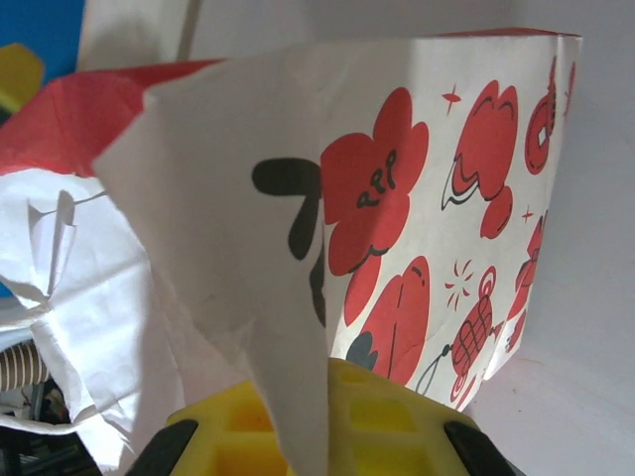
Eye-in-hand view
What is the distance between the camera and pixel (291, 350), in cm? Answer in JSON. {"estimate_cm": 6.4}
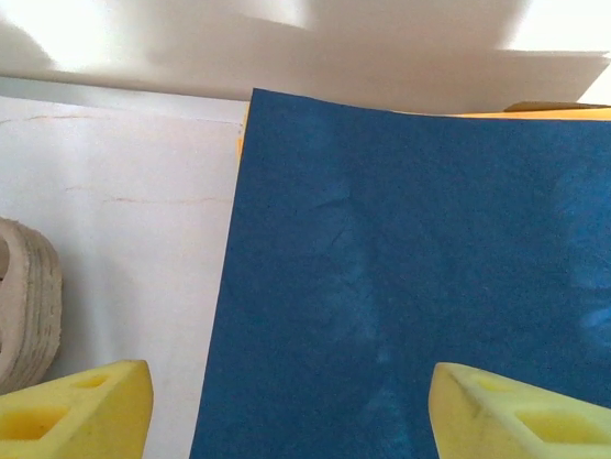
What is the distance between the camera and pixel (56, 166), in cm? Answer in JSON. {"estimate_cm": 31.5}
